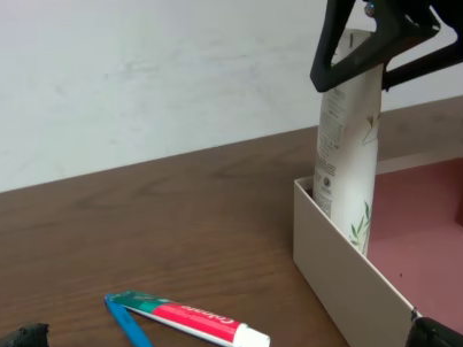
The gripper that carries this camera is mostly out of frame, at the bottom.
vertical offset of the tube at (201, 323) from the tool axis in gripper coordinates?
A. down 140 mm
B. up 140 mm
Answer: A.
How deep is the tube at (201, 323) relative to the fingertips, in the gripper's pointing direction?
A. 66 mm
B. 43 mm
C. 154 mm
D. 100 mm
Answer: C.
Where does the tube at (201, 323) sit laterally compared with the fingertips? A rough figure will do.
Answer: left 15 mm
